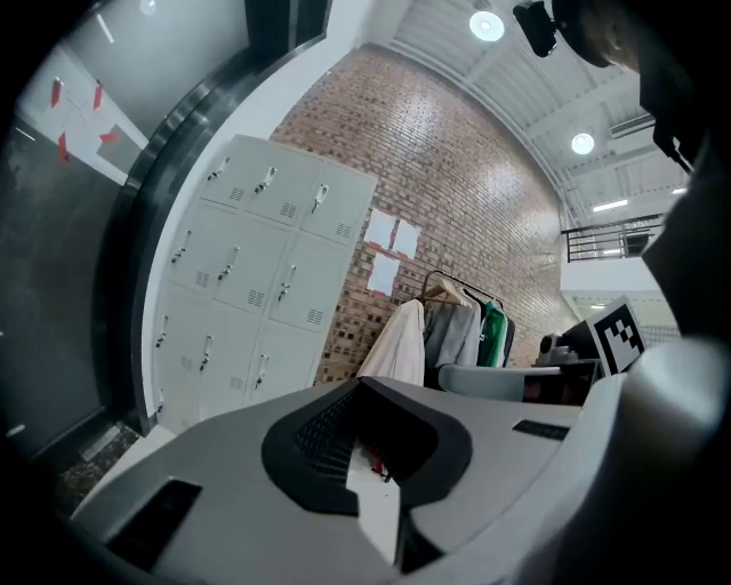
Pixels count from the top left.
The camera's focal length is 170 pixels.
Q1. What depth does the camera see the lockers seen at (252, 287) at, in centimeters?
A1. approx. 70.8 cm

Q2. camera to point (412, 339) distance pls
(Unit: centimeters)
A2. approx. 102.6 cm

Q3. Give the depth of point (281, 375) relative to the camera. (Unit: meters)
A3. approx. 0.740 m

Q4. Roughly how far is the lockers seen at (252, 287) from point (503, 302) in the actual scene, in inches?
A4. approx. 99.6 in

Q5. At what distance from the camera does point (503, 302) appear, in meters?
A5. approx. 1.820 m

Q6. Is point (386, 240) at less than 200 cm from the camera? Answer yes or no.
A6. yes

